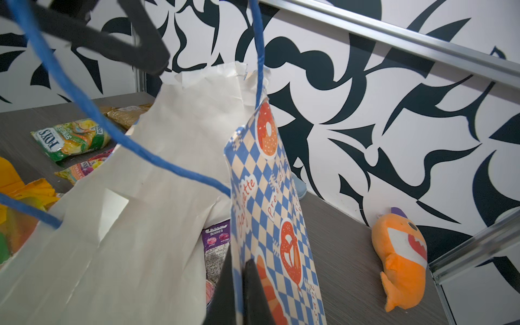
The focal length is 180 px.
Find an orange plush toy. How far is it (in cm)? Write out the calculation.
Position in the image: (398, 239)
Endpoints: (382, 261), (426, 253)
Span in pixels = √((426 − 382)² + (261 − 253)²) = 45 px
True span ≈ 10.3 cm
Distance from the camera = focal length × true span / span in pixels = 180 × 10.3 / 45 = 41.2 cm
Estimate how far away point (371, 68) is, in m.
0.432
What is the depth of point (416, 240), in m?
0.411
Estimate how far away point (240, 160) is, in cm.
10.3
